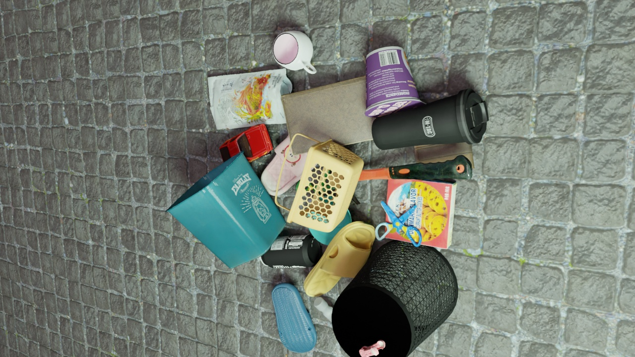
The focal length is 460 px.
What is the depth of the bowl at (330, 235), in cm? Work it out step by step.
Opposite edges: (312, 235), (351, 216)
True size across the view ≈ 10.6 cm
Apparent size = √((351 - 312)² + (235 - 216)²) = 43 px
Distance from the camera = focal length × true size / apparent size = 460 × 10.6 / 43 = 113.4 cm
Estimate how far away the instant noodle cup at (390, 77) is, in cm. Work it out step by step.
Opposite edges: (388, 46), (388, 113)
True size across the view ≈ 14.3 cm
Apparent size = 113 - 46 = 67 px
Distance from the camera = focal length × true size / apparent size = 460 × 14.3 / 67 = 98.2 cm
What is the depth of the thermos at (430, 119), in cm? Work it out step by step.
Opposite edges: (372, 123), (488, 115)
True size across the view ≈ 23.6 cm
Apparent size = √((488 - 372)² + (123 - 115)²) = 116 px
Distance from the camera = focal length × true size / apparent size = 460 × 23.6 / 116 = 93.6 cm
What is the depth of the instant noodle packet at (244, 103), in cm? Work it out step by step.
Opposite edges: (209, 99), (292, 91)
True size across the view ≈ 21.6 cm
Apparent size = √((292 - 209)² + (99 - 91)²) = 83 px
Distance from the camera = focal length × true size / apparent size = 460 × 21.6 / 83 = 119.7 cm
